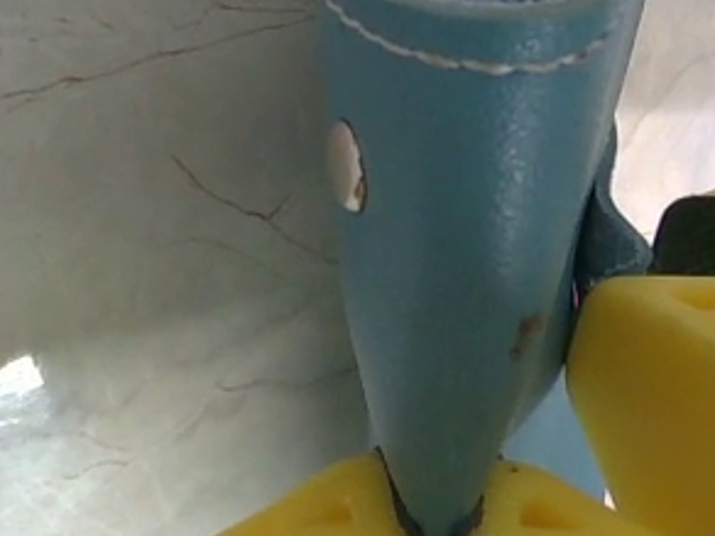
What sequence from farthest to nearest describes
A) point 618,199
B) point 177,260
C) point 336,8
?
point 618,199, point 177,260, point 336,8

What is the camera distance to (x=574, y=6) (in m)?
0.06

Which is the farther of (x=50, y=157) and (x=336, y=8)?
(x=50, y=157)

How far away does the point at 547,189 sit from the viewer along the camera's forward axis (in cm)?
7.0

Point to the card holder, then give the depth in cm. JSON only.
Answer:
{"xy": [473, 187], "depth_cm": 6.8}

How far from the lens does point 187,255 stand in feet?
0.36

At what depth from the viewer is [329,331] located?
0.428 ft

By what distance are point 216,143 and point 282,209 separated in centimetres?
1.4

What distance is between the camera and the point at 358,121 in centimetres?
7.0

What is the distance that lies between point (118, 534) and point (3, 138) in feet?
0.17

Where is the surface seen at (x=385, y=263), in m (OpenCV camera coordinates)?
(0.002, 0.000, 0.074)

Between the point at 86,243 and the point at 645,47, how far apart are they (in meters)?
0.10

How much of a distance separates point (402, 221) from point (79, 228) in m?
0.04

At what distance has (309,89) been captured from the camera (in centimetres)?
11.3

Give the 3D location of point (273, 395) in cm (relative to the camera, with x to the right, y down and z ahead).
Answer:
(-1.1, 1.6, 12.8)

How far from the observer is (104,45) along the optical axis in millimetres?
95

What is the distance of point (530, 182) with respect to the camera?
68 mm

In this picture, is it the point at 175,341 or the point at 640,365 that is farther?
the point at 175,341
